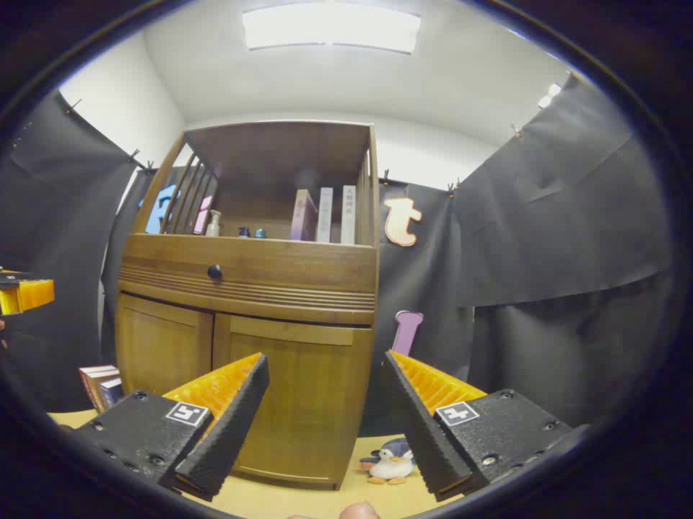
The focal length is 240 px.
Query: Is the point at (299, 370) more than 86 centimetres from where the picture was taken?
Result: No
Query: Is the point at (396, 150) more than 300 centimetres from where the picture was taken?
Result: No
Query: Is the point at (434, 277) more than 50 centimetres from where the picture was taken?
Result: Yes
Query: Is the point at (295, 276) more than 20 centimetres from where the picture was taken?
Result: Yes
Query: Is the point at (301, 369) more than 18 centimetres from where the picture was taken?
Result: Yes
